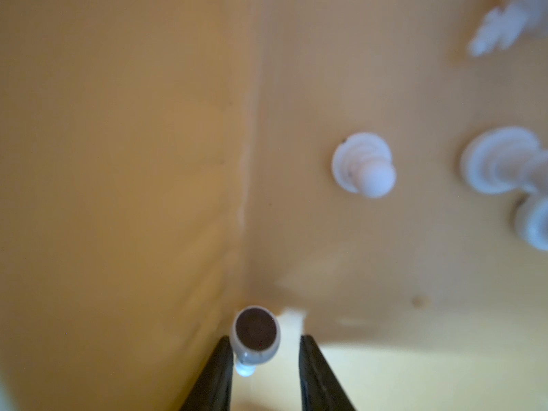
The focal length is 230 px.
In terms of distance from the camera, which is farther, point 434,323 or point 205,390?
point 434,323

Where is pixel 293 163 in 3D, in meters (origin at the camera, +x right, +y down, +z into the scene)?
(0.006, -0.012, 0.073)

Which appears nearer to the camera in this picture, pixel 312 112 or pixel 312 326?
pixel 312 112

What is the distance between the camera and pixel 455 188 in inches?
2.71

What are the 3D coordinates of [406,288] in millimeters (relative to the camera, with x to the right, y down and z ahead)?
(46, 27, 81)

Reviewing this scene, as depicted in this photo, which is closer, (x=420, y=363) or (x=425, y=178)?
(x=425, y=178)

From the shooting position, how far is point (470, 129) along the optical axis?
6.4cm

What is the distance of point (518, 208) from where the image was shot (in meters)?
0.068

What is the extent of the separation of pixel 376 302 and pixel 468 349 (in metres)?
0.038

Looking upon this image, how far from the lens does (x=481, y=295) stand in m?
0.078

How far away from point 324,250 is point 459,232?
41 mm

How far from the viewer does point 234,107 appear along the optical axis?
0.067 metres

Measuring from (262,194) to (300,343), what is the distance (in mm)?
56

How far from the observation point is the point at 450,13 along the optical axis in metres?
0.057

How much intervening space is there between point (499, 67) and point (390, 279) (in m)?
0.061

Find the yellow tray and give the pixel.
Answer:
(86, 178)

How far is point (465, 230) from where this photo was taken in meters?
0.072

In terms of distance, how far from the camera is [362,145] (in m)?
0.067
